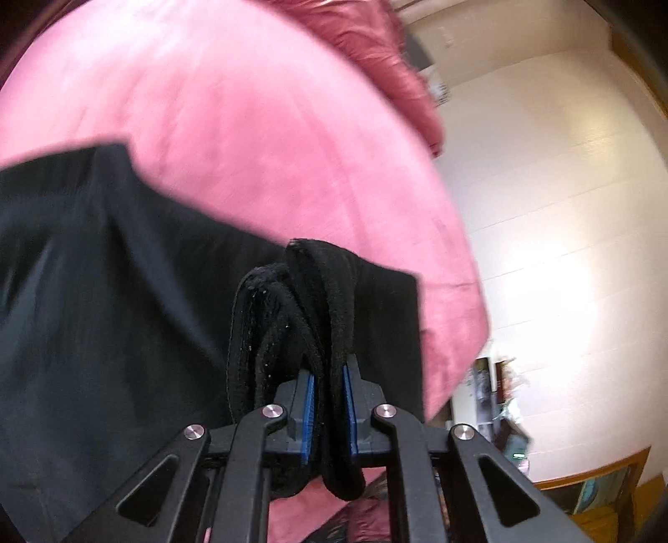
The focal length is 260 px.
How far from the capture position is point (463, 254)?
0.968 meters

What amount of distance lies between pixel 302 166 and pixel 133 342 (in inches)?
10.26

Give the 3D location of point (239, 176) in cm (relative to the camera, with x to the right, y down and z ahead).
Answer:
(-8.1, -10.4, 20.9)

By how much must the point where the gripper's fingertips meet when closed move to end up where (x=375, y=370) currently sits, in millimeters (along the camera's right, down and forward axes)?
(43, 36, 87)

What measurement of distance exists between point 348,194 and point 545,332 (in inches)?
72.77

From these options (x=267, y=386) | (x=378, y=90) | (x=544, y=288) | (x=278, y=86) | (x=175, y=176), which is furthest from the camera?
(x=544, y=288)

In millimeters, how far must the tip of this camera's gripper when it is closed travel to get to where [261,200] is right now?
162

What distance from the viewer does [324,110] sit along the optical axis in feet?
1.253

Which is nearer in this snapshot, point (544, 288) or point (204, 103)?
point (204, 103)

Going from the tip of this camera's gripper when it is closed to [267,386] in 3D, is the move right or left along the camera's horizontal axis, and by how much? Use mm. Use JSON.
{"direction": "left", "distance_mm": 29}

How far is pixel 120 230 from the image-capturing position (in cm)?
11.4

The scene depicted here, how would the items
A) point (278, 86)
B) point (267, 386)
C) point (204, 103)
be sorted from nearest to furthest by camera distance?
point (267, 386), point (204, 103), point (278, 86)

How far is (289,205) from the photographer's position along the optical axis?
25.0 centimetres

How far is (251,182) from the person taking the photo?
8.61 inches

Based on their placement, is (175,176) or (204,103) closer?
(175,176)

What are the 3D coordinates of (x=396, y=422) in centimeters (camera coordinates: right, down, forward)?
(2.1, 4.0, 6.8)

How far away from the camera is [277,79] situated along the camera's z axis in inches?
11.96

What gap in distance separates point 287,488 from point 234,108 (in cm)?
35.6

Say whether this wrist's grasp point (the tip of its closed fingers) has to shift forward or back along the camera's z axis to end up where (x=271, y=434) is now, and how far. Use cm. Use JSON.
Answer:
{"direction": "back", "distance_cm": 6.1}

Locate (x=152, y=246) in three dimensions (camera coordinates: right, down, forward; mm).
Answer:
(-108, -27, 130)

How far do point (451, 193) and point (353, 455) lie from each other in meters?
2.143

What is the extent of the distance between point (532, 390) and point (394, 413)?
6.697 feet

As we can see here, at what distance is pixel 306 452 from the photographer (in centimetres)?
6.3

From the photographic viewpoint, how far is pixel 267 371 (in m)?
0.117

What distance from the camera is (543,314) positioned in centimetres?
133.6

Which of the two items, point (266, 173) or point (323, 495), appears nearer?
point (323, 495)

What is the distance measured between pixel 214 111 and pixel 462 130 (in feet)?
7.515
